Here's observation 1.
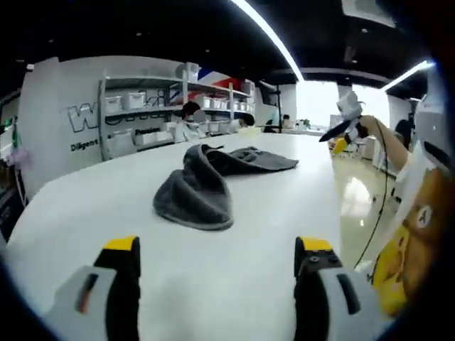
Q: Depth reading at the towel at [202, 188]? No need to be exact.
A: 0.3 m
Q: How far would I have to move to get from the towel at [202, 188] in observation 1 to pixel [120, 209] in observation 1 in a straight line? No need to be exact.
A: 0.2 m
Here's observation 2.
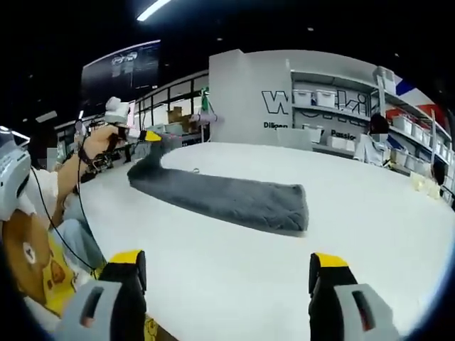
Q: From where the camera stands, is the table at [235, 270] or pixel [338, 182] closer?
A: the table at [235, 270]
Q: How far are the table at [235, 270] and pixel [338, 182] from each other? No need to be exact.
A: 0.5 m
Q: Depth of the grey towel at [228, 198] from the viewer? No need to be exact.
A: 0.3 m
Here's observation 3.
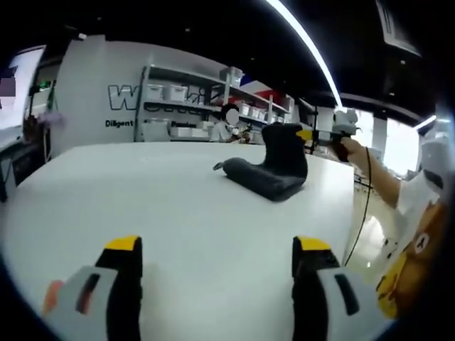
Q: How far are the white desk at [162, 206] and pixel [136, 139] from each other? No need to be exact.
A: 2.7 m
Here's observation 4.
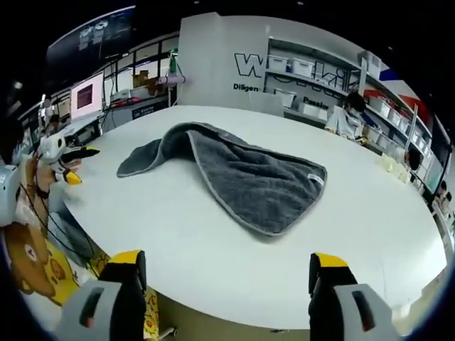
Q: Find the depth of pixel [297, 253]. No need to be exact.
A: 0.2 m
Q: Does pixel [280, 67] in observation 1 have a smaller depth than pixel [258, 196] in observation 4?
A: no
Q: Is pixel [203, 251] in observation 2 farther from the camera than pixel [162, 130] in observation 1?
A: no
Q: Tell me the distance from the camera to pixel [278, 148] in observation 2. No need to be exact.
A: 1.1 m
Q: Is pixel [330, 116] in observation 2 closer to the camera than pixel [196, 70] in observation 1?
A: yes
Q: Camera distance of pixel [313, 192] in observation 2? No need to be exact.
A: 0.4 m
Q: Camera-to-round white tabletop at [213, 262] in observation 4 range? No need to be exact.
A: 0.2 m
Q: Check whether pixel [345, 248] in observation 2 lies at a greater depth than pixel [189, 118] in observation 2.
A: no
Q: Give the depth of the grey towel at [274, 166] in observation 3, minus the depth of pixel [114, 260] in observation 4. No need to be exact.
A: 0.4 m
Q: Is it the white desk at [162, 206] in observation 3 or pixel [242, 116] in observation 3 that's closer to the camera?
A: the white desk at [162, 206] in observation 3
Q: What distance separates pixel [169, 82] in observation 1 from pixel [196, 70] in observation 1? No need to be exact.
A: 0.8 m
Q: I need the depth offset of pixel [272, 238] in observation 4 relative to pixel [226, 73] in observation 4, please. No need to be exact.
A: -2.1 m
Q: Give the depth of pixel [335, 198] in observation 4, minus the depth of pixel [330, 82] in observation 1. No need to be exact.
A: -3.8 m
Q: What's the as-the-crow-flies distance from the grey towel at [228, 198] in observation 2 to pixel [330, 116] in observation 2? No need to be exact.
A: 2.9 m
